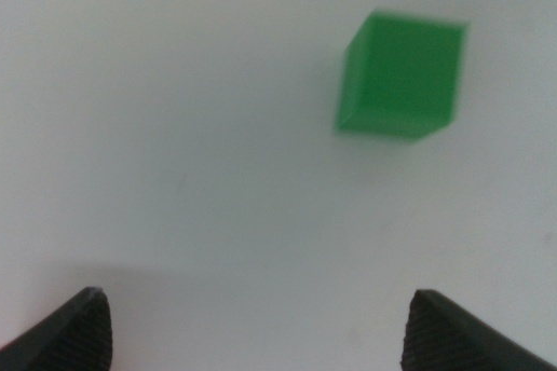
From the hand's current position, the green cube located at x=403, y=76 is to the right.
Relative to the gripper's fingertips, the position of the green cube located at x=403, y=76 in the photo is higher.
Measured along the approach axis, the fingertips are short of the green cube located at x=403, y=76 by 6.0 in.
